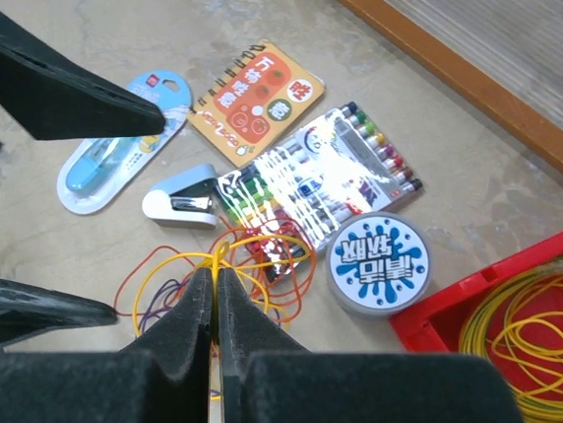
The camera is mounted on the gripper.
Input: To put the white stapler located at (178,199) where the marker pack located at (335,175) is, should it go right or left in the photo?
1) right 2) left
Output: 1
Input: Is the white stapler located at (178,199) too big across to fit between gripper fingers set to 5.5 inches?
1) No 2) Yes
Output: 1
